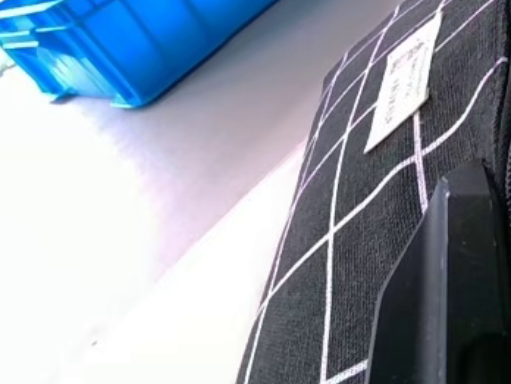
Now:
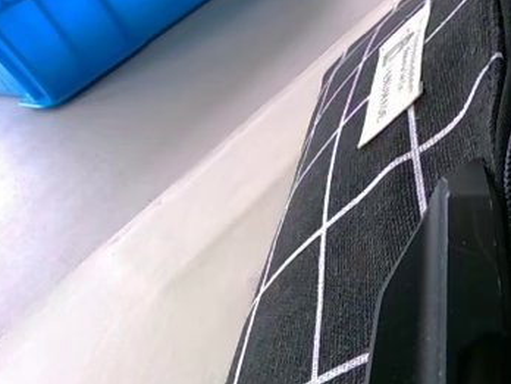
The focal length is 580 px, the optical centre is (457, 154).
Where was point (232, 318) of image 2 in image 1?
hidden
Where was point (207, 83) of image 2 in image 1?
[290, 76]
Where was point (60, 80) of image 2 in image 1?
[148, 79]
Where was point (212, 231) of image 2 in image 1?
hidden
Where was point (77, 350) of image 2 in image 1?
[178, 351]
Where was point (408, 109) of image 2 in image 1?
moved
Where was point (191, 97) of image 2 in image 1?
[275, 91]
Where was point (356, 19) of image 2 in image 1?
hidden
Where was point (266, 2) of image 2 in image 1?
out of view
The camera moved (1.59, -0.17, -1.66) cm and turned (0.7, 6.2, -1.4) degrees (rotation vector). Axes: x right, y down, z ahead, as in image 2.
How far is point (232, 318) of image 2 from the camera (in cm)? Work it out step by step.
In image 1: hidden, so can't triangulate
Depth: about 18.1 cm
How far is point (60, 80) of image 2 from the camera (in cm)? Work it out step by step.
In image 1: (148, 79)
Lens distortion: too large to triangulate
Depth: about 38.7 cm
